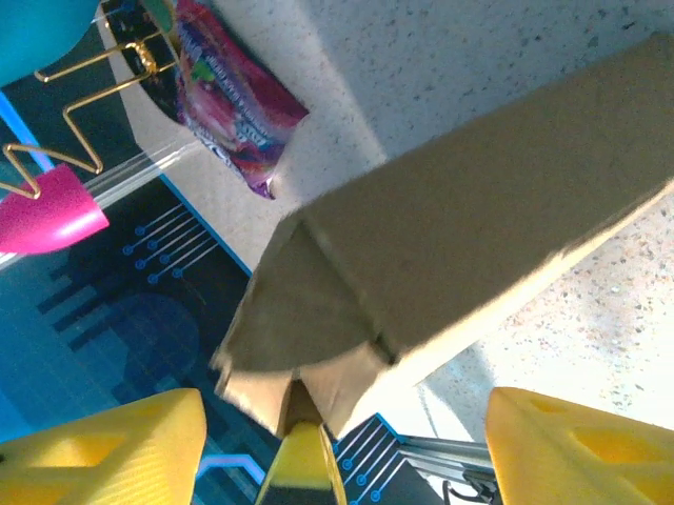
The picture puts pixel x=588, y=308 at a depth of 0.235m.
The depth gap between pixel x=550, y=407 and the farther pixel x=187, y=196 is 0.645m.
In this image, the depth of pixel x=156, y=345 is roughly 0.713m.
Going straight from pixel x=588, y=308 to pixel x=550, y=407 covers 0.187m.
